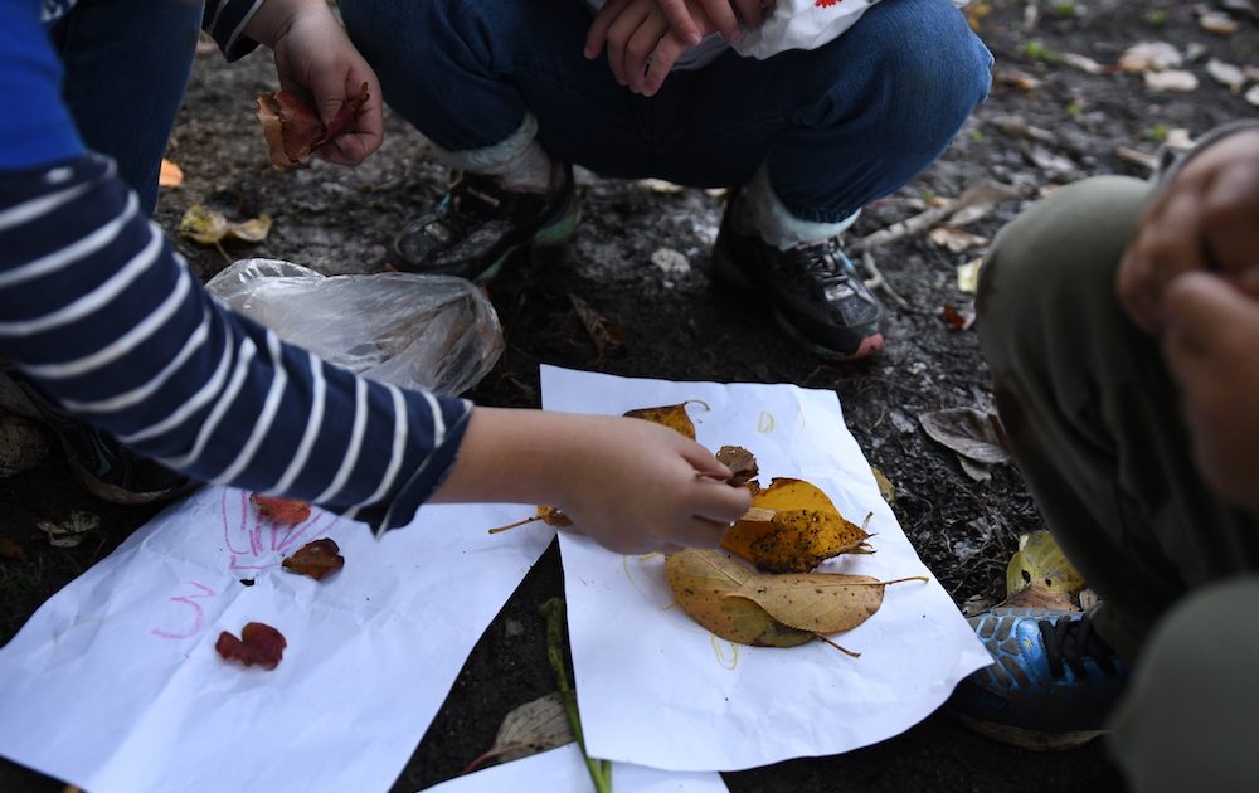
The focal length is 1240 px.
1.8 inches of clearance, enough for the blue and black sneaker?
=> nope
4 inches: is the white sheet of paper at (738, 684) wider than that?
=> yep
Distance of the red leaf fragment at (302, 125) from the lens, in inches?
=> 32.7 inches
